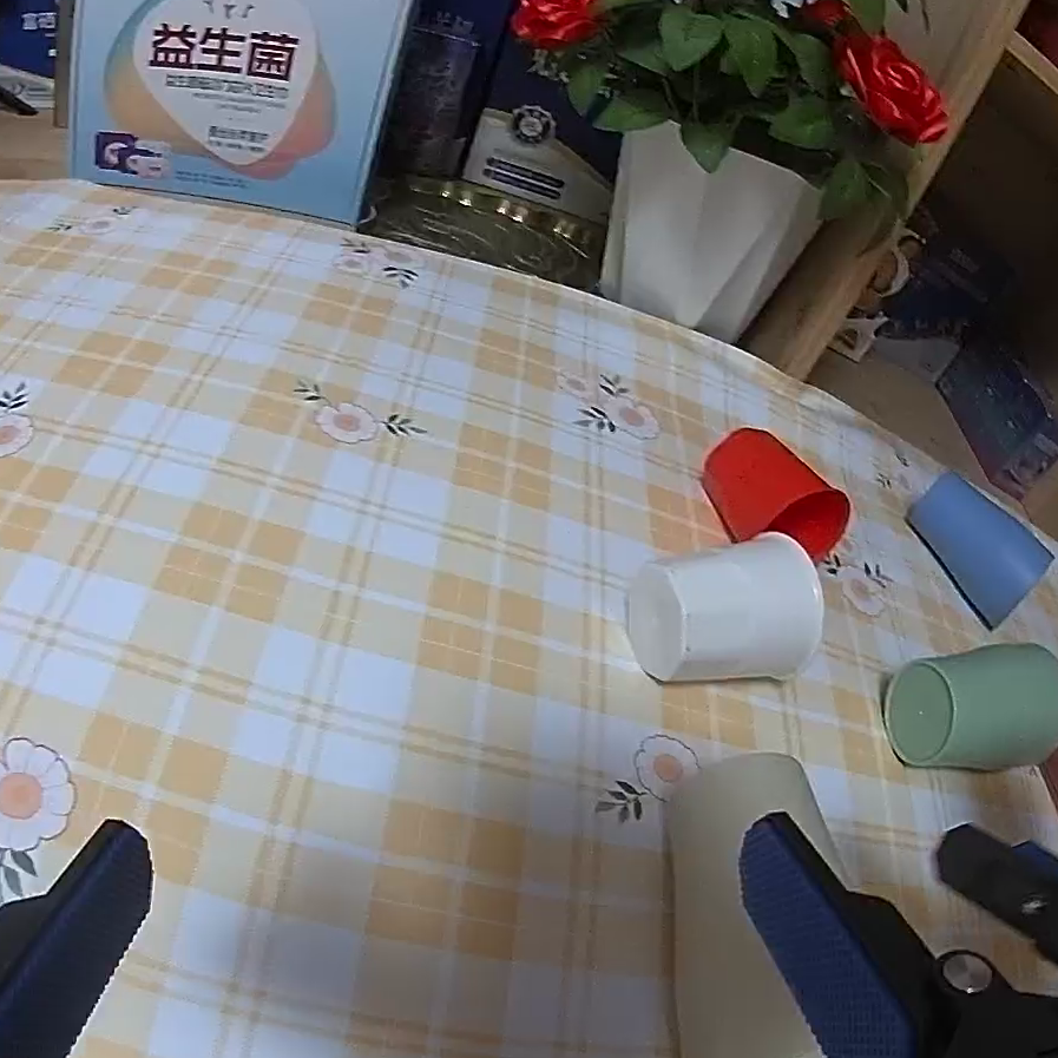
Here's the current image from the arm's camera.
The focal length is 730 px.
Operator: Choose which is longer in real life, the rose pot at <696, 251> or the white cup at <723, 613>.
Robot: the rose pot
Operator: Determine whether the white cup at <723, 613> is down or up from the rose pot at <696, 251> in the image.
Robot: down
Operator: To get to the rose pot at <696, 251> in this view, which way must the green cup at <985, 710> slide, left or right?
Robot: left
